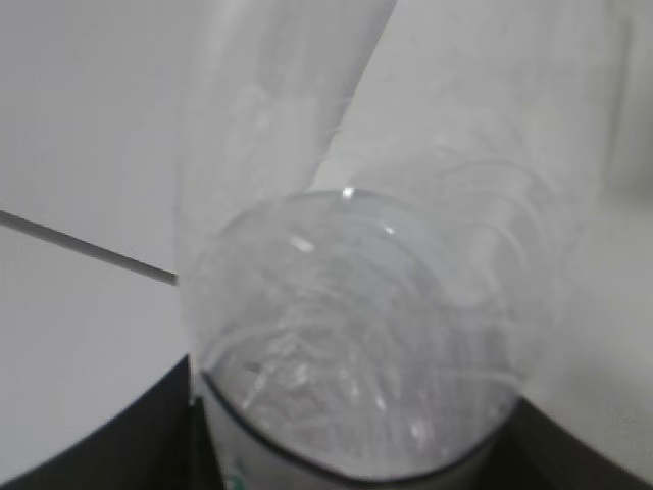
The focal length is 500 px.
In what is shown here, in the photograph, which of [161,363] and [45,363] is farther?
[161,363]

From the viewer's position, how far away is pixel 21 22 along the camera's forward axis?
0.29 m

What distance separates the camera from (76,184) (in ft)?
1.05

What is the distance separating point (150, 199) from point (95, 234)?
1.62 inches

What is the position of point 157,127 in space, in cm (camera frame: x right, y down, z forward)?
(-11.4, -6.8, 33.9)

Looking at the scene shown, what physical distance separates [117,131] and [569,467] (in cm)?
32.2

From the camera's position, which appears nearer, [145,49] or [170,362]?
[145,49]

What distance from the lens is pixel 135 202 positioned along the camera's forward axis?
0.34 meters

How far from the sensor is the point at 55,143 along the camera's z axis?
310 mm

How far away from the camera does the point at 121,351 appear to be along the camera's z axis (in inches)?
13.93

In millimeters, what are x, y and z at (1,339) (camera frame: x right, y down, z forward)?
(-203, 69, 316)

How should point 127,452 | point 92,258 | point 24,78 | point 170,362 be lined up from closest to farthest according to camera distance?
point 127,452 < point 24,78 < point 92,258 < point 170,362

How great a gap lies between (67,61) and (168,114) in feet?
0.21

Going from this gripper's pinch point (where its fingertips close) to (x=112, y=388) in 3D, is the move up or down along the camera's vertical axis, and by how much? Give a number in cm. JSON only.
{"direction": "down", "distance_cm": 8.1}

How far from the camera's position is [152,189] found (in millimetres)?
344

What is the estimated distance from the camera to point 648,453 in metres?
0.21

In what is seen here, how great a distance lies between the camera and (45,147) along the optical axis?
0.31 metres

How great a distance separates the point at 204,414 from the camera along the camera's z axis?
0.316ft

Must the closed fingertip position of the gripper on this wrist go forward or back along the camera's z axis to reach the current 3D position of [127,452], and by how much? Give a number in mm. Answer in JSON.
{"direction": "back", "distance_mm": 48}

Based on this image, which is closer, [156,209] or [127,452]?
[127,452]

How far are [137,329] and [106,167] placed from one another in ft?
0.38

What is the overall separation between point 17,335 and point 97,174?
0.371 feet

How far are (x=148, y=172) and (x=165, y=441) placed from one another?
0.29 metres

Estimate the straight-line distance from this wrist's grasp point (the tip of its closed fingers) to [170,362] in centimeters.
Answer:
28.7

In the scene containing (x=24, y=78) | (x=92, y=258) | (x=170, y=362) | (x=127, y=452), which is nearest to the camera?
(x=127, y=452)

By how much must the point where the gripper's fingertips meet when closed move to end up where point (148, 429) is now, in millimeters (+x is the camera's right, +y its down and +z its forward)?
(-30, 0, -42)

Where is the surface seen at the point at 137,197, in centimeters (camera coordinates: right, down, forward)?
(-12.8, -2.1, 33.9)
